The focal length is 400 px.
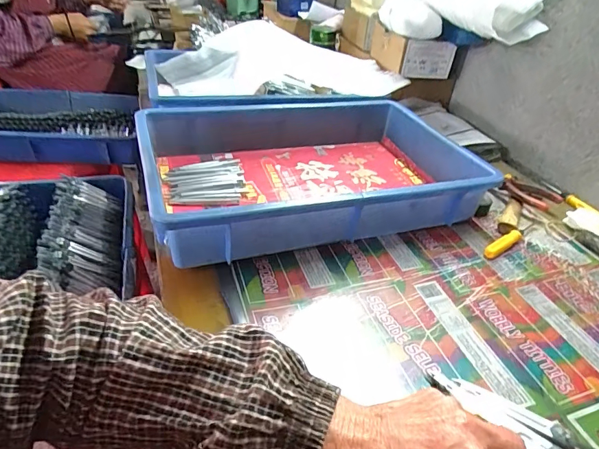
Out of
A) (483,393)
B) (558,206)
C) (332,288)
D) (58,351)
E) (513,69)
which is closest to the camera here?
(58,351)

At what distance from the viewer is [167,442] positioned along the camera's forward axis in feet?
0.840

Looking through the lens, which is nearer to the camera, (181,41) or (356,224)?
(356,224)

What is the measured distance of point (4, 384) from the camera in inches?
9.19

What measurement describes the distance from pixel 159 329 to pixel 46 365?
0.063m

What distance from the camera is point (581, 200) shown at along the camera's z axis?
0.617 meters

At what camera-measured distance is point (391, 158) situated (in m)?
0.685

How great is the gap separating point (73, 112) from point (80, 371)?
0.960m

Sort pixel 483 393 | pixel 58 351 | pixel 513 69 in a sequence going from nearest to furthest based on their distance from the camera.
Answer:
pixel 58 351, pixel 483 393, pixel 513 69

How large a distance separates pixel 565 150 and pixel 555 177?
0.149 ft

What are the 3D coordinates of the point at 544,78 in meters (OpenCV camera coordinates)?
(0.402, -0.239, 0.647)

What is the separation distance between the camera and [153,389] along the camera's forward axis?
0.815 ft

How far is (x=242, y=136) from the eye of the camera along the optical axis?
2.134 ft

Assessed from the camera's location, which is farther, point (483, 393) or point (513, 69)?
point (513, 69)

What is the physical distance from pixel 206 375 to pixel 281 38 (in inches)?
31.47

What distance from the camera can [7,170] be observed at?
903 mm

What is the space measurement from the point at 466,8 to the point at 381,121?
0.690 feet

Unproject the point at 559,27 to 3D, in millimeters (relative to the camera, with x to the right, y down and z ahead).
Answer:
(400, -303, 605)

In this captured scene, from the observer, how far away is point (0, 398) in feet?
0.759

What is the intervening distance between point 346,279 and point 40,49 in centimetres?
121.1

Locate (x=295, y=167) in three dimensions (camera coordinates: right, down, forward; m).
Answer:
(-0.006, -0.089, 0.639)

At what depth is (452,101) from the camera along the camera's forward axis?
840 mm

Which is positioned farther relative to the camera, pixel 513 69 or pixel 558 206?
pixel 513 69
